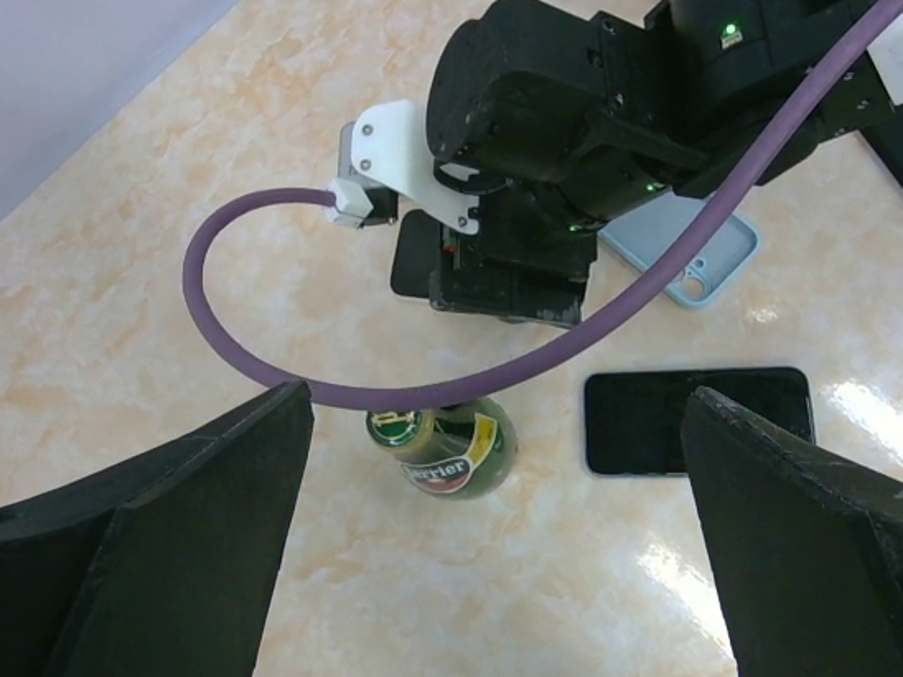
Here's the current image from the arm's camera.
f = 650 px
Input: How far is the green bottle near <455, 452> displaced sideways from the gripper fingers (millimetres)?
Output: left: 18 millimetres
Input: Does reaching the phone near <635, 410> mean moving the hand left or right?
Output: right
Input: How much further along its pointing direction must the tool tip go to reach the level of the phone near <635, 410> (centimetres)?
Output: 15.4 centimetres
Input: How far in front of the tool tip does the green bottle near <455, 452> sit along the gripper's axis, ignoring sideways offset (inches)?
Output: 3.0 inches
